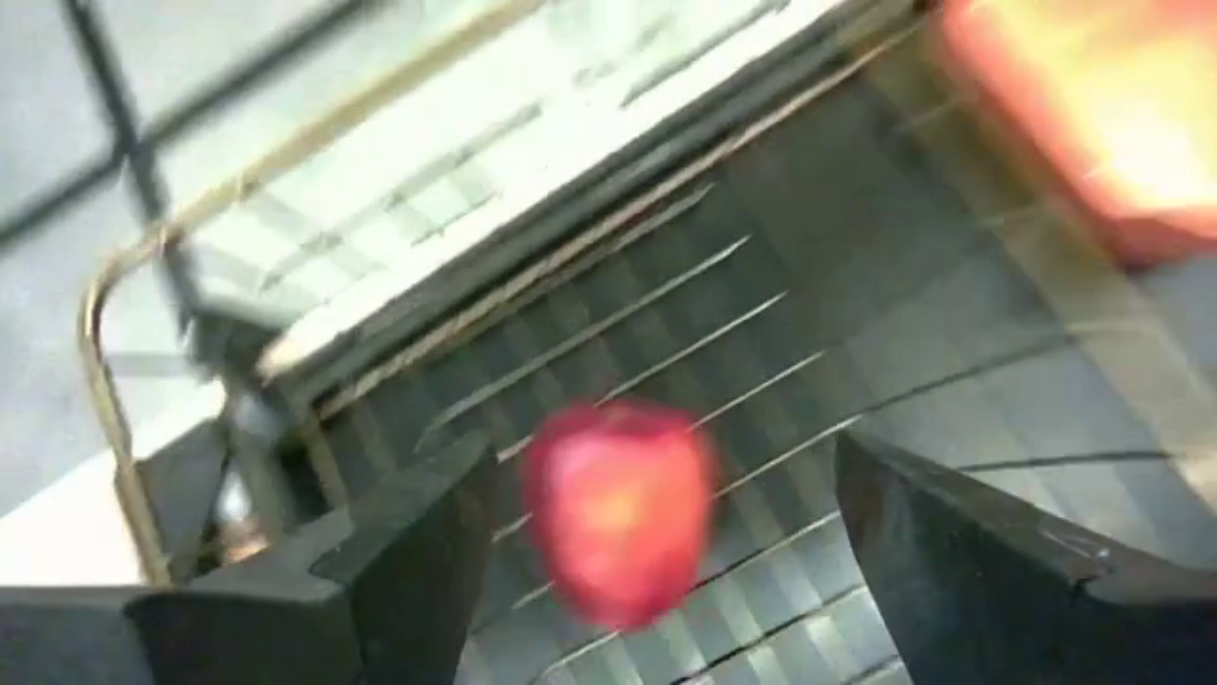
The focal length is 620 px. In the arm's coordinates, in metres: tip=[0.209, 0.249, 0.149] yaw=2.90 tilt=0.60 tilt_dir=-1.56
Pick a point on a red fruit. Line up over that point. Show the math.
Red fruit: pixel (618, 457)
Spot straight below the gripper: (697, 473)
Gap right in the image ≈ -0.024 m
Gap up in the image ≈ 0.004 m
Image right, in the arm's axes = (cos(yaw), sin(yaw)) = (cos(2.90), sin(2.90)) = (-0.971, 0.239)
Image up, in the arm's axes = (-sin(yaw), cos(yaw)) = (-0.239, -0.971)
Move = gap right · image right + gap up · image up = -0.024 · (-0.971, 0.239) + 0.004 · (-0.239, -0.971) = (0.022, -0.010) m
Target = tip + move = (0.209, 0.249) + (0.022, -0.010) = (0.231, 0.239) m
Distance to move = √(0.022² + (-0.010)²) = 0.024 m
Lined up to begin with (within 0.02 m)? 0.024 ≥ 0.02, so no
